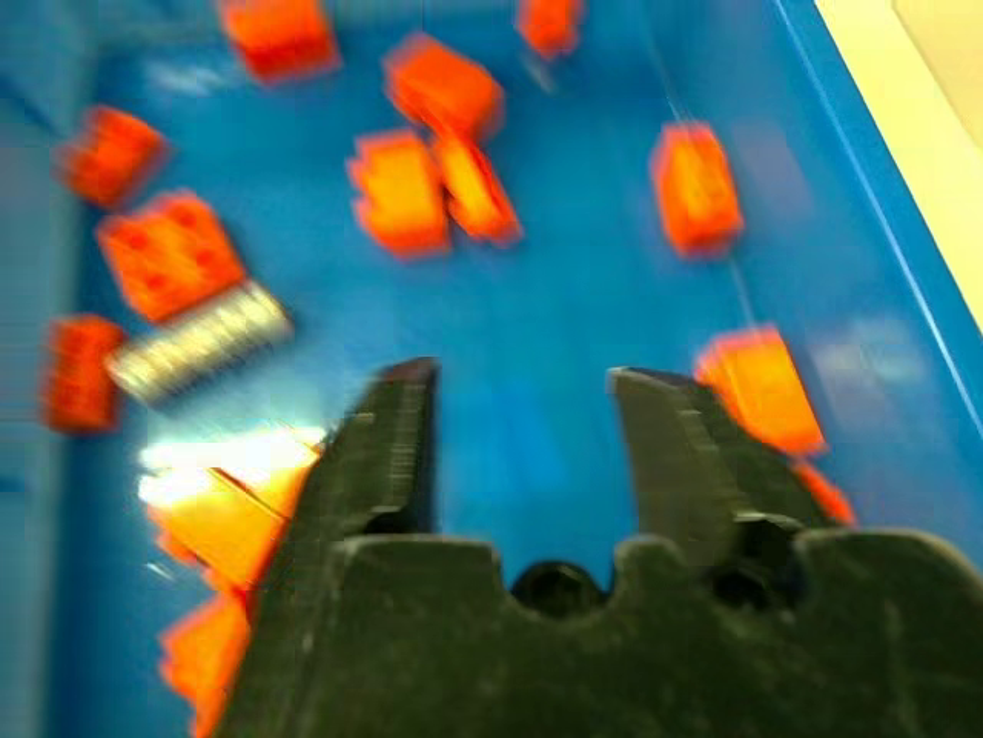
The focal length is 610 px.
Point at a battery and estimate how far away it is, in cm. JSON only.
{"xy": [200, 339], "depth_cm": 18.0}
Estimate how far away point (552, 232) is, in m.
0.209
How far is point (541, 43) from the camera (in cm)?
23.1
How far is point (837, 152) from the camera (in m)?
0.148
